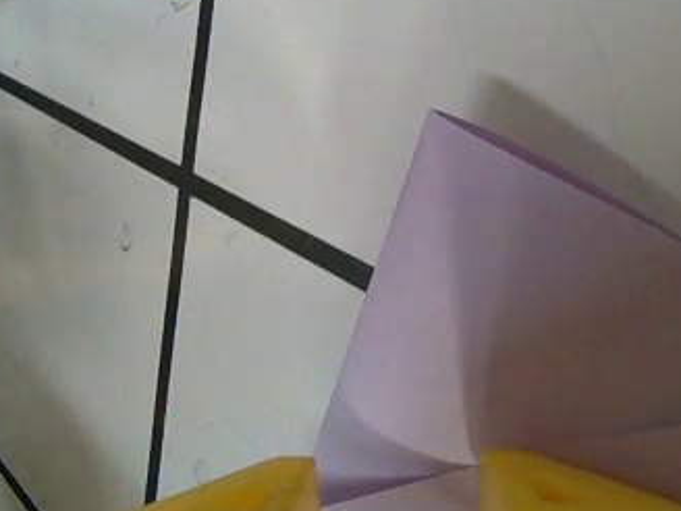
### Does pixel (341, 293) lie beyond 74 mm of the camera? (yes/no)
Yes.

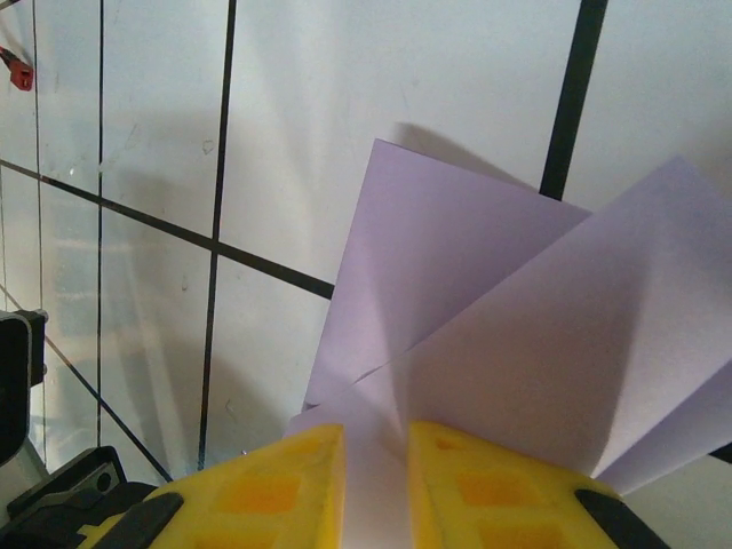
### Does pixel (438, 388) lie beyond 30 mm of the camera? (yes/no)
Yes.

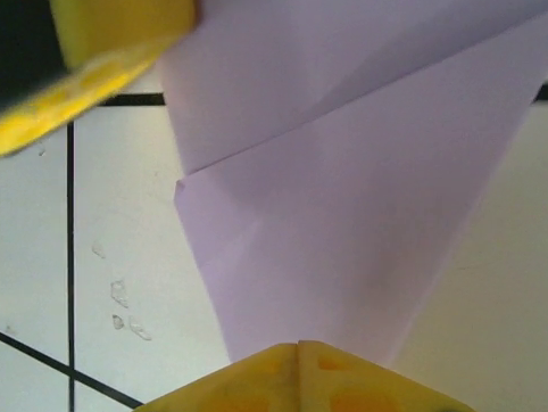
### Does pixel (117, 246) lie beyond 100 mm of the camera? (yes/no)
Yes.

